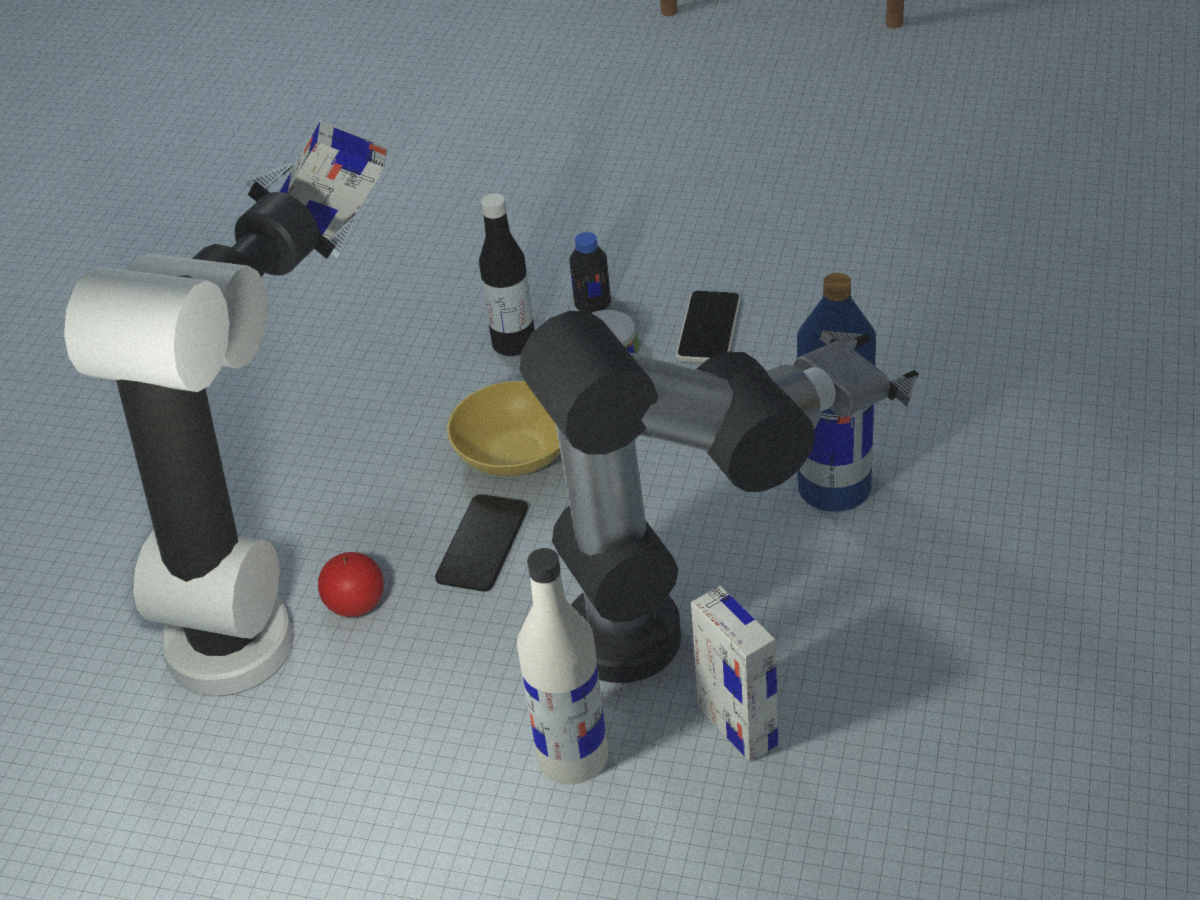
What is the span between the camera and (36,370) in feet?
7.90

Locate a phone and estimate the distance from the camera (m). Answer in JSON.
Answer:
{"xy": [481, 543], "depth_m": 2.084}

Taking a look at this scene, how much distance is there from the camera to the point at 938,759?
1.81 meters

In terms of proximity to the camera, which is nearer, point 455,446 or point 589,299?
point 455,446

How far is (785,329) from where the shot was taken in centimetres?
234.0

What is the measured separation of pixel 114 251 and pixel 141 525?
1.969ft

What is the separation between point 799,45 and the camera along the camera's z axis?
2.87 meters

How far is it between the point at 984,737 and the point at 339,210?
95.0cm

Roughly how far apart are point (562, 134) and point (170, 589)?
1.14m

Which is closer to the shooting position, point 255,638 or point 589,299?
point 255,638

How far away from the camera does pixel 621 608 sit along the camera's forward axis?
1846 millimetres

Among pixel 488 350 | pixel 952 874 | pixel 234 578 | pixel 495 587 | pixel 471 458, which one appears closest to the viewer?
pixel 952 874

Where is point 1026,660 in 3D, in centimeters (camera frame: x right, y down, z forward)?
(46.1, 22.8, 189.9)

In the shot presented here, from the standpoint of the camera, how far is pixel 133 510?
2187 mm

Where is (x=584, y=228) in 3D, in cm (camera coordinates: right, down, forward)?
(-2.2, -32.1, 254.4)

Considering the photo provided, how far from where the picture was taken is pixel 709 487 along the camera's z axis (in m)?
2.13

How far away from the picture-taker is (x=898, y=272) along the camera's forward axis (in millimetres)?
2410

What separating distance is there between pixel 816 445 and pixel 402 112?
3.646 ft
